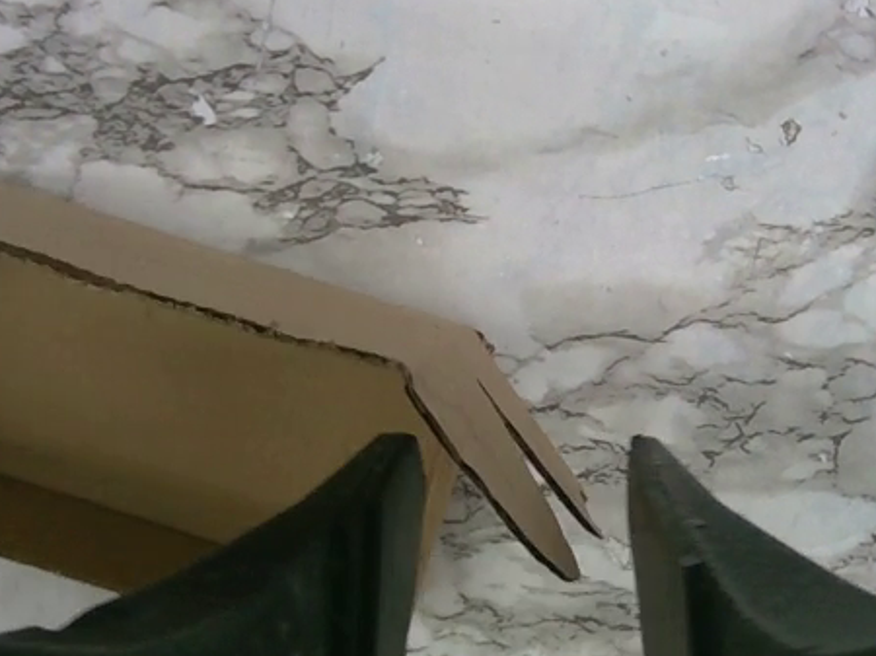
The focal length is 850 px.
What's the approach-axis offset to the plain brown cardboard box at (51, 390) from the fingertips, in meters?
0.080
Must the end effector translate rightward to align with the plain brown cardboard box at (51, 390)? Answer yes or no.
no
